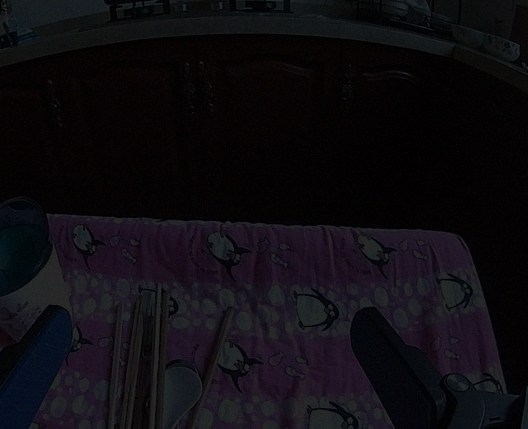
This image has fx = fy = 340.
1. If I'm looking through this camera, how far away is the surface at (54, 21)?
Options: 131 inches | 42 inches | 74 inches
42 inches
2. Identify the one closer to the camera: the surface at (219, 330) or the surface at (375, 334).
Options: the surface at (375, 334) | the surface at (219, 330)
the surface at (375, 334)
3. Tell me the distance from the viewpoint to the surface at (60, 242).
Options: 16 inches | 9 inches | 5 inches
16 inches
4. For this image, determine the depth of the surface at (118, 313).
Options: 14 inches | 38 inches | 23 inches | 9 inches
14 inches
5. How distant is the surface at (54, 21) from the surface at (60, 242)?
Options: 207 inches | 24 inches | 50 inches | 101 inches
50 inches
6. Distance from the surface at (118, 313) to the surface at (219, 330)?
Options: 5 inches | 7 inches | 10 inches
5 inches
